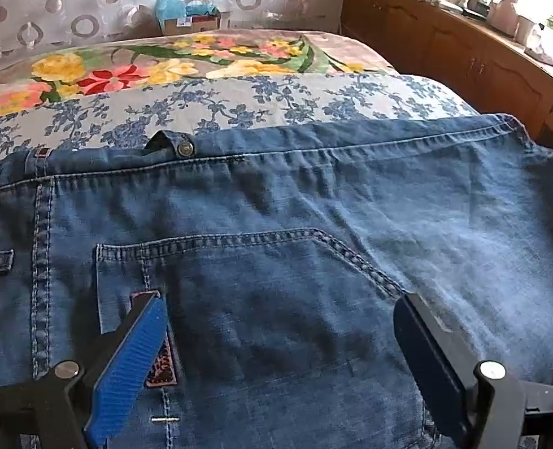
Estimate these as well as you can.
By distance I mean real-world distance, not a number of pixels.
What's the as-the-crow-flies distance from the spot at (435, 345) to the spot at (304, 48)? 129.2 cm
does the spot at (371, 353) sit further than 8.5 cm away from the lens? yes
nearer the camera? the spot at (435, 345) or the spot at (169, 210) the spot at (435, 345)
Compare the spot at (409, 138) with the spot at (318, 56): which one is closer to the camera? the spot at (409, 138)
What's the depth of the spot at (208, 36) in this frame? 116.8 cm
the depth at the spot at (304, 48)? 117.4 cm
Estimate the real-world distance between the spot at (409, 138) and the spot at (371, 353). 20.4 cm
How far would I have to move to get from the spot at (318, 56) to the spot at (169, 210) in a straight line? 112.8 cm
